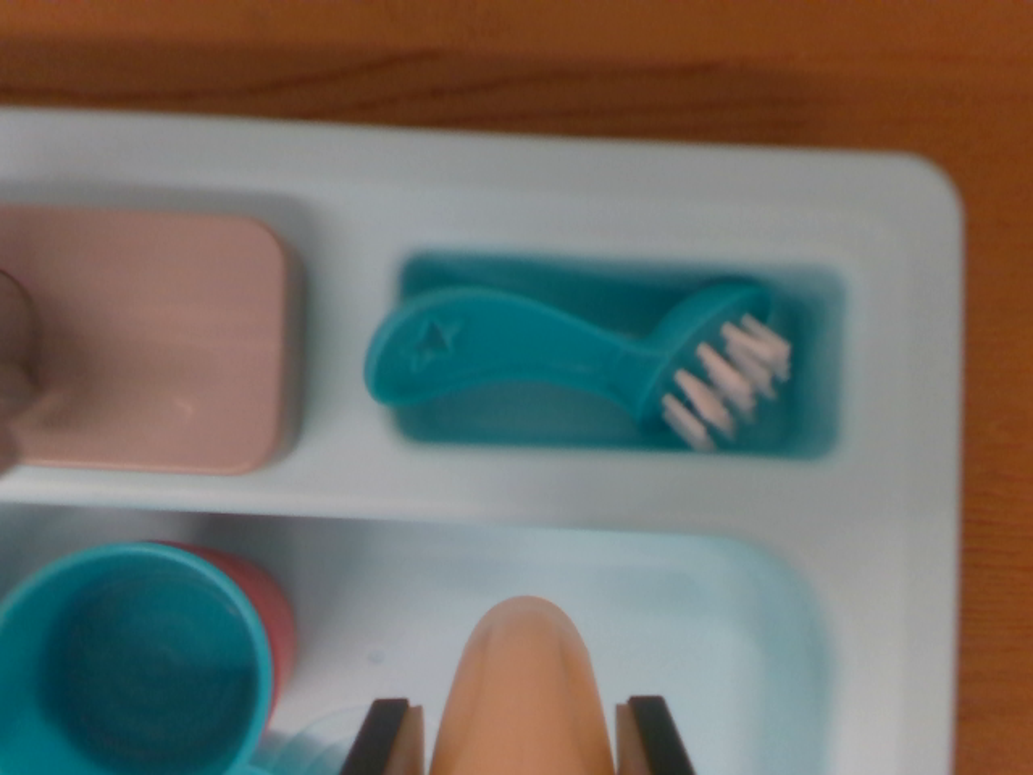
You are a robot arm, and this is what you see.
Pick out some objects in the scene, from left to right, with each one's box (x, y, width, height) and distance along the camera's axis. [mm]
- toy kitchen sink: [0, 111, 962, 664], 221 mm
- teal cup: [0, 544, 276, 231], 240 mm
- teal toy brush: [365, 281, 426, 169], 213 mm

